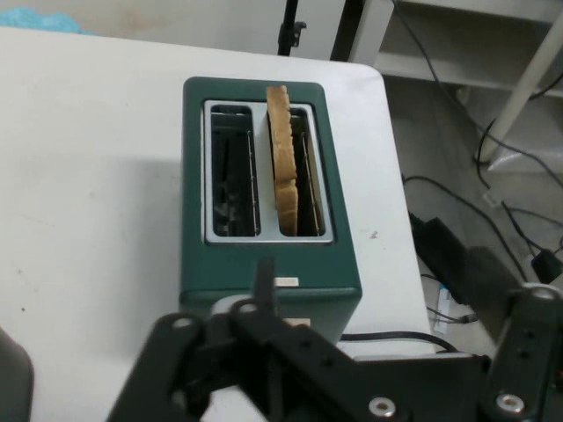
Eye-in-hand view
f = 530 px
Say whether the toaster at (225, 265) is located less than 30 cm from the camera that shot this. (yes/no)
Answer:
no
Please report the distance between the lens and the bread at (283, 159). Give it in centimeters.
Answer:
37.5
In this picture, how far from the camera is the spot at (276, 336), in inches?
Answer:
4.9
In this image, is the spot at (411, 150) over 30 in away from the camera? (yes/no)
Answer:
yes
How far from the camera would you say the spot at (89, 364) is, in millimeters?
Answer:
465
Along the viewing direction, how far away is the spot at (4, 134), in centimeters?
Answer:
59.4
